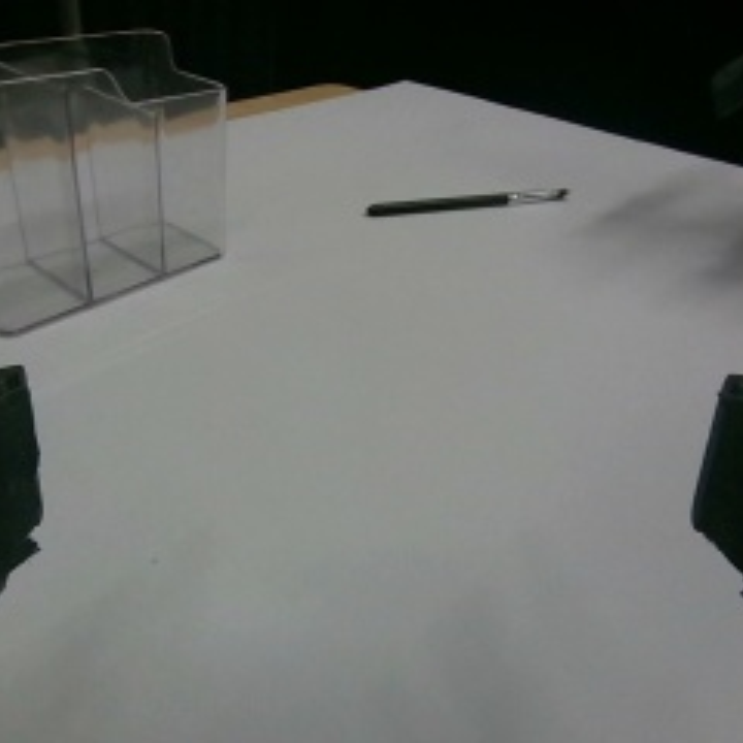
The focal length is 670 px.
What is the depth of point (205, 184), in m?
0.33
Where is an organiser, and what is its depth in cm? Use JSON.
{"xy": [63, 131], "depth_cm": 26.1}
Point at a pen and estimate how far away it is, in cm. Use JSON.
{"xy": [543, 193], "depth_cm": 46.8}
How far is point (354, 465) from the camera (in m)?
0.24
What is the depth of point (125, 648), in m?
0.17
